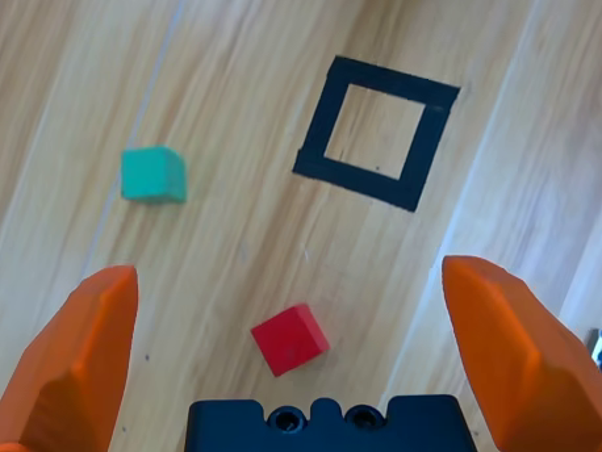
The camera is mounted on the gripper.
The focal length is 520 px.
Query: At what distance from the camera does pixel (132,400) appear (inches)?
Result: About 17.1 in.
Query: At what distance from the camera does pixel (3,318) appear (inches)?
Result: About 18.5 in.
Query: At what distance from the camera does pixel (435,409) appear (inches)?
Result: About 3.2 in.
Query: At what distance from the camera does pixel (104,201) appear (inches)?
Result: About 18.2 in.
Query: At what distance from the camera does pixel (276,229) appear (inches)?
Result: About 16.8 in.
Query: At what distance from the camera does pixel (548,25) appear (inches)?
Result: About 15.8 in.
